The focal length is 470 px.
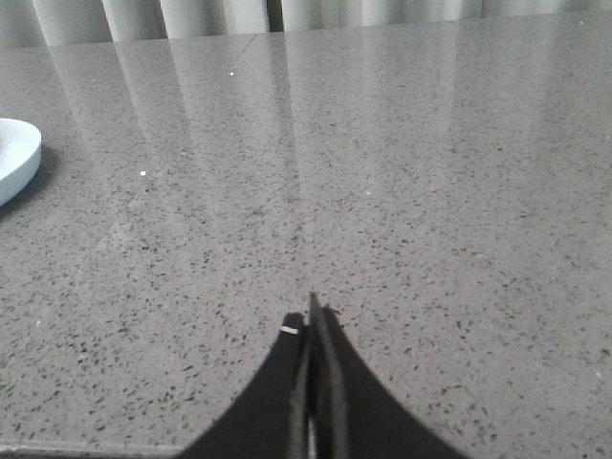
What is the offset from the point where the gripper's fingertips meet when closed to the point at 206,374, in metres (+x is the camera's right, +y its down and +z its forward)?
(-0.040, 0.027, 0.062)

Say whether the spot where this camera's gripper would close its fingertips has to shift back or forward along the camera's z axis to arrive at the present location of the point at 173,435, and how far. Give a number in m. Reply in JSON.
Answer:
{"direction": "forward", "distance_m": 0.042}

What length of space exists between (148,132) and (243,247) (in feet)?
0.648

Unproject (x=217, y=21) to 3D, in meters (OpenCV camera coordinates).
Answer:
(-0.130, -0.299, 0.720)

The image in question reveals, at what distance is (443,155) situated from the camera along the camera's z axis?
0.315m

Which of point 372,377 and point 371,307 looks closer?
point 372,377

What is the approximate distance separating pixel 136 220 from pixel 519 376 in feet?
0.698

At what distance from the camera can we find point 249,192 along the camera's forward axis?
294 mm

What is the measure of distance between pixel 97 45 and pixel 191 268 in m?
0.603

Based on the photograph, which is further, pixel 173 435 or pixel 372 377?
pixel 173 435

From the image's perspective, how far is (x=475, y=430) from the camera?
15.2cm

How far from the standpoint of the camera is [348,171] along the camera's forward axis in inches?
12.07

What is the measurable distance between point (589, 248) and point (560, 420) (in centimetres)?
10.1

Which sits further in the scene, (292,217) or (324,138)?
(324,138)

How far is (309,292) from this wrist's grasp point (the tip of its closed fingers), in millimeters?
96

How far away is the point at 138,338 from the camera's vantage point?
0.197 metres

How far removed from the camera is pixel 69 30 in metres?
0.727

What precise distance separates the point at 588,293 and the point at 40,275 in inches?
10.01

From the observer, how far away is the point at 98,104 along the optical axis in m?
0.468

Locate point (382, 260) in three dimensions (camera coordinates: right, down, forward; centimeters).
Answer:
(3.9, 2.0, 22.7)

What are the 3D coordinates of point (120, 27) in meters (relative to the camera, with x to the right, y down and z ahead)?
(-0.272, -0.286, 0.711)

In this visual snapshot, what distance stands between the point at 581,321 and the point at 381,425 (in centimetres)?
15.3

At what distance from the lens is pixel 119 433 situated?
0.528 feet

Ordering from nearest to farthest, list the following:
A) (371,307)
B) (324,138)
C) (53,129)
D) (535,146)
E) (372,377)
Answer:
(372,377)
(371,307)
(535,146)
(324,138)
(53,129)

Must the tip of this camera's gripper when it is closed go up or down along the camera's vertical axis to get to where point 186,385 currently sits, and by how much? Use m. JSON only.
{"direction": "down", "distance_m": 0.030}

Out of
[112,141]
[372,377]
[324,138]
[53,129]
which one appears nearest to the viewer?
[372,377]

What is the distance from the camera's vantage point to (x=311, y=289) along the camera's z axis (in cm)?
21.4
